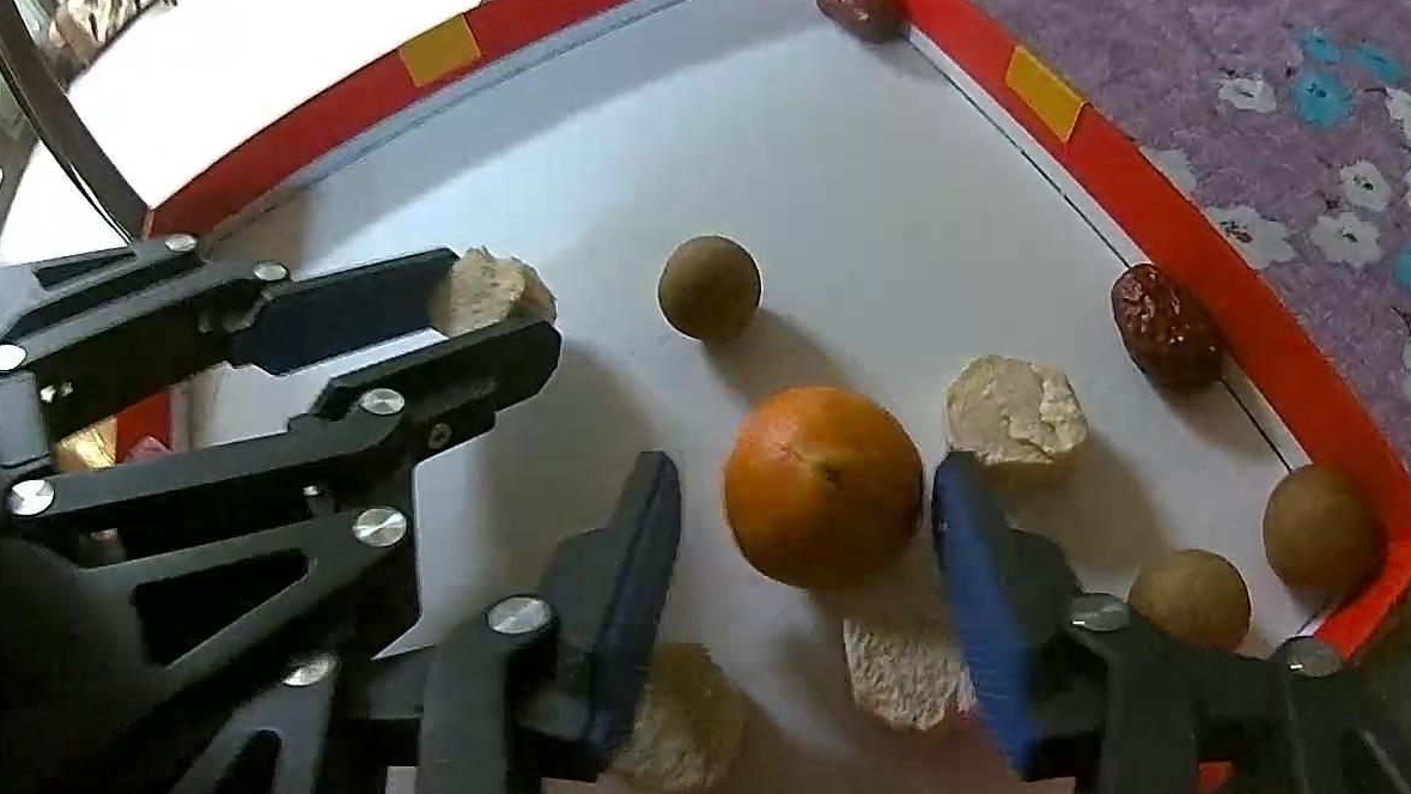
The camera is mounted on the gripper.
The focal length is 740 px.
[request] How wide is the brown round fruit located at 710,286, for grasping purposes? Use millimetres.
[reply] I'd estimate 21 millimetres.
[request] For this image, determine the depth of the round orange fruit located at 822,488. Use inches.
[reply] I'd say 4.1 inches.
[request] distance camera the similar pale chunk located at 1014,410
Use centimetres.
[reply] I'd estimate 13.0 centimetres.
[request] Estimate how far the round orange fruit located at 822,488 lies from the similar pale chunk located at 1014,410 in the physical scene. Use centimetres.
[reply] Straight line: 4.5 centimetres.
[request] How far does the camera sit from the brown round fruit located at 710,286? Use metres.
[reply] Its depth is about 0.144 metres.
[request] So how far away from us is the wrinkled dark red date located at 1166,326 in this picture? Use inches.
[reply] 5.4 inches from the camera.
